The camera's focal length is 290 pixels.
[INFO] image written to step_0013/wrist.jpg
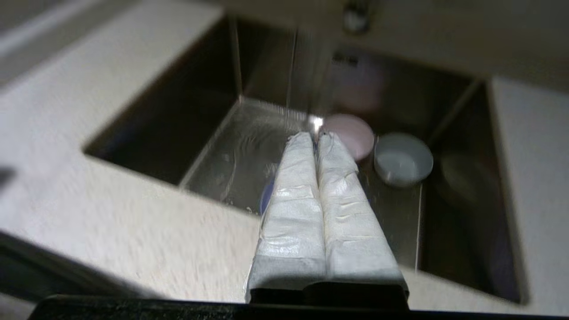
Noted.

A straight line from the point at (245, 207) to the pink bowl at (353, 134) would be twenty-nine centimetres long.
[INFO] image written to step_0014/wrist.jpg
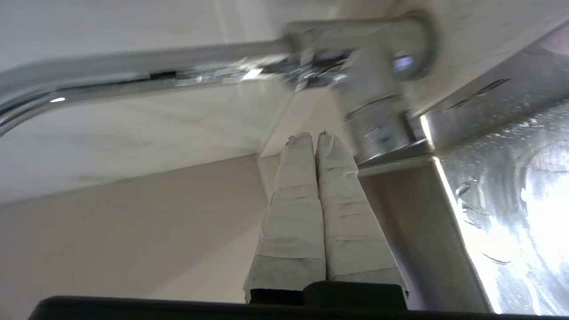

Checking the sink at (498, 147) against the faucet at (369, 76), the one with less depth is the faucet.
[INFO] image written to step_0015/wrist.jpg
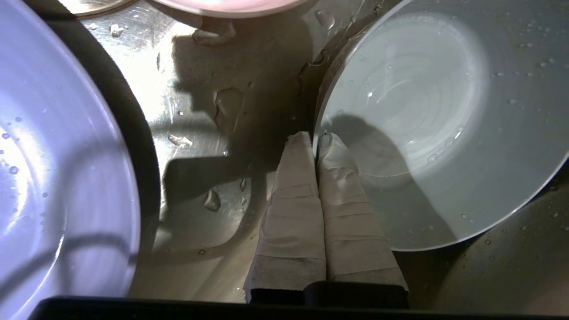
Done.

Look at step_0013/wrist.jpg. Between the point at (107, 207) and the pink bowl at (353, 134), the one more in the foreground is the point at (107, 207).
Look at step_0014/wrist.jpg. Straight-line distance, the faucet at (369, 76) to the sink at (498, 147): thirty-one centimetres.
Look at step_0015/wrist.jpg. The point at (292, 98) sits fifteen centimetres from the camera.
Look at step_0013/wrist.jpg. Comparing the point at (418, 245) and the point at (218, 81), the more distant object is the point at (218, 81).
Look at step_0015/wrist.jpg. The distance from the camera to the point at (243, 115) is fourteen centimetres.
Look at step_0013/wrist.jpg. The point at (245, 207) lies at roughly fifty-six centimetres from the camera.
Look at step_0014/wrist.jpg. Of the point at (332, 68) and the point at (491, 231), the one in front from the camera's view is the point at (332, 68).
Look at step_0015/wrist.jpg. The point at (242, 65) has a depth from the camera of fourteen centimetres.
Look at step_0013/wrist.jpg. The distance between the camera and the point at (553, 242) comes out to thirty-one centimetres.
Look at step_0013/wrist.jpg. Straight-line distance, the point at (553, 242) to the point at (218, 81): fifty-nine centimetres.
